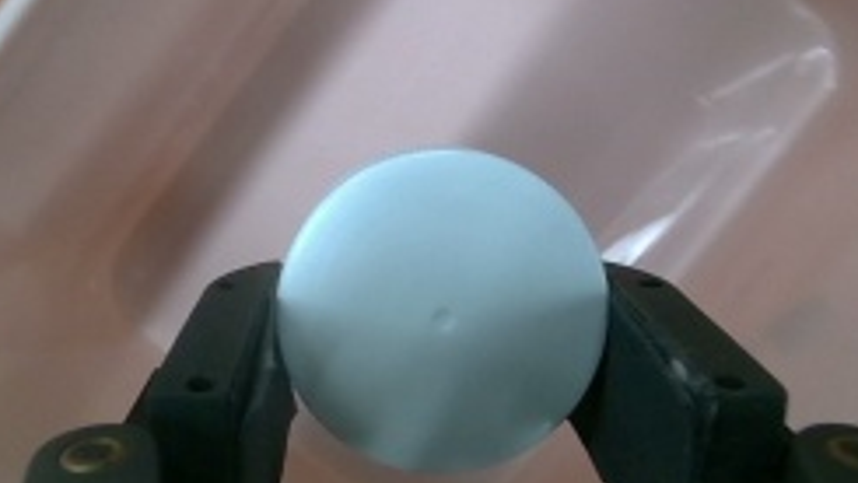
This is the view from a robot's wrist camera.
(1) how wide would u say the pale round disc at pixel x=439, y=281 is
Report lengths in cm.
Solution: 3.9 cm or so.
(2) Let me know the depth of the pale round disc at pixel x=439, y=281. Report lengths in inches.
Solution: I'd say 3.6 in.
